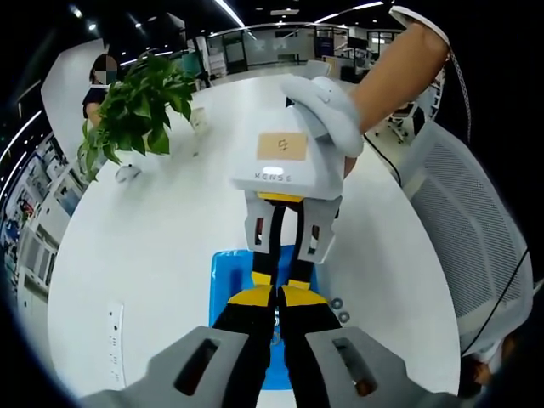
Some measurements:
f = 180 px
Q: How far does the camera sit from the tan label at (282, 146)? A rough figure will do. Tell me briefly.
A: It's roughly 9 cm from the lens.
